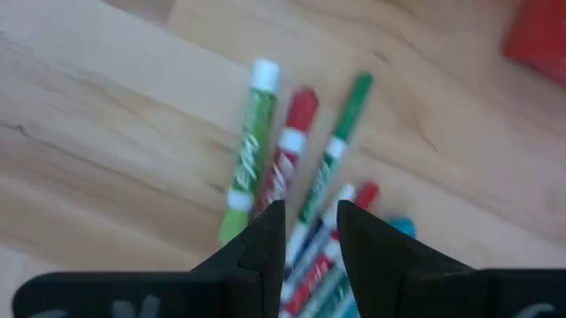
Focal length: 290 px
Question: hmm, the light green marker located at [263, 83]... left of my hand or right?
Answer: Left, no doubt.

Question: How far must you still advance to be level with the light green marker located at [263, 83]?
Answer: Roughly 0.084 metres ahead of the tips.

